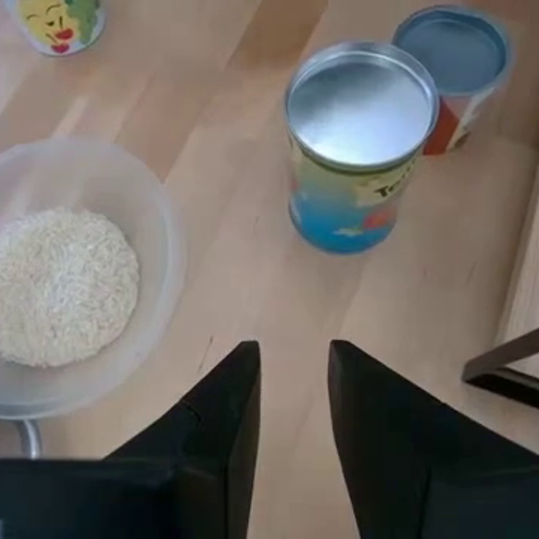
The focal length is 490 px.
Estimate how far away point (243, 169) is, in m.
0.32
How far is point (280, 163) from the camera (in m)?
0.32
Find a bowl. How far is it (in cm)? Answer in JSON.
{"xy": [57, 172], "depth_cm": 29.4}
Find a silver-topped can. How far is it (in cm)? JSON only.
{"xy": [360, 95], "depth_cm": 21.9}
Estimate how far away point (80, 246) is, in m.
0.30
